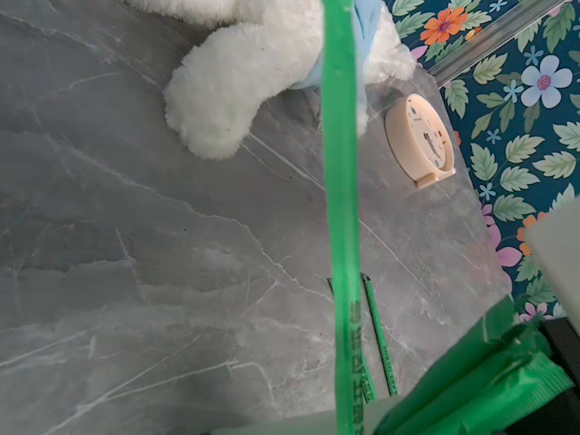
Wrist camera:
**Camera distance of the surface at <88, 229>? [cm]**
28 cm

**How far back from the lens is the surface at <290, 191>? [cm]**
40 cm

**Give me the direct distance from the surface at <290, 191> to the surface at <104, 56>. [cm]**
18 cm

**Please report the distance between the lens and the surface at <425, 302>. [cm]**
48 cm

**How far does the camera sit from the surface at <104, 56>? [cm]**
33 cm

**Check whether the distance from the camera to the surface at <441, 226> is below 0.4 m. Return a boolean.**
false

